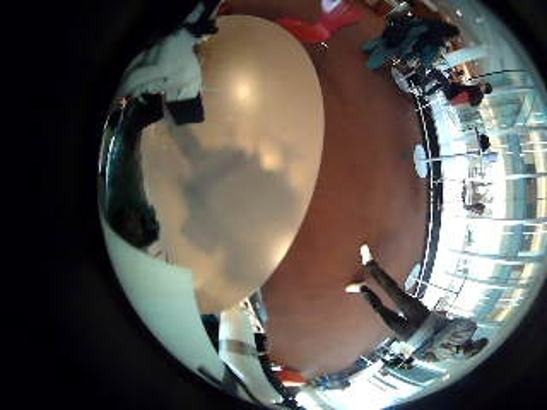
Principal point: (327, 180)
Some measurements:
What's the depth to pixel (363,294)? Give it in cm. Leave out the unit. 108.5
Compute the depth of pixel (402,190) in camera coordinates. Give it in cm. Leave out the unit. 163.0
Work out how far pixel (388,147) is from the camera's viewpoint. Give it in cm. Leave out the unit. 153.5
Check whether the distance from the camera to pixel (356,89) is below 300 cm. yes
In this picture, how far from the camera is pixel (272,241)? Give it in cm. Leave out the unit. 20.5
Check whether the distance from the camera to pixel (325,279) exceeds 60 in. no
